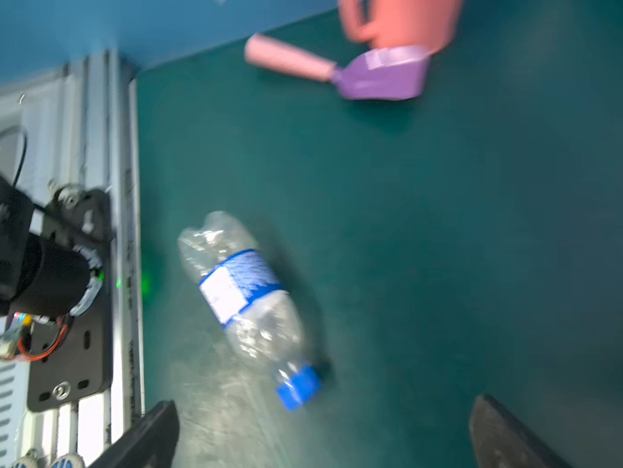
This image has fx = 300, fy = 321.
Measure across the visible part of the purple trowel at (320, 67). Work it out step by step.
Actual span ≈ 21.6 cm
Edges: (248, 62), (425, 75)
Apparent span = √((425 − 248)² + (75 − 62)²) = 177 px
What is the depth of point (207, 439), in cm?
24.2
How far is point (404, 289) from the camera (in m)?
0.265
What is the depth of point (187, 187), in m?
0.327
